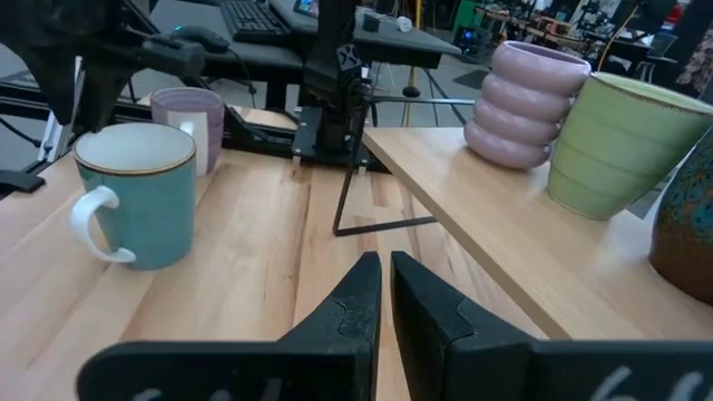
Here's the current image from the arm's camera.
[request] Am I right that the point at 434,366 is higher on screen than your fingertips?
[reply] No.
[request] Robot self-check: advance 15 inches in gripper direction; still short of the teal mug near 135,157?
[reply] No.
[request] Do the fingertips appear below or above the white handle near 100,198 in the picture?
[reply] Below.
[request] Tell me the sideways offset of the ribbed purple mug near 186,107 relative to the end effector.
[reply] Left 8.9 inches.
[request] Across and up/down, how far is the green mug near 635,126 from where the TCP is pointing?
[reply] Right 7.4 inches / up 0.7 inches.
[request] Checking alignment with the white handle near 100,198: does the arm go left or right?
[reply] Left.
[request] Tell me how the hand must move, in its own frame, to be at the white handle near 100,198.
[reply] Left 8.3 inches / down 1.6 inches / forward 6.7 inches.
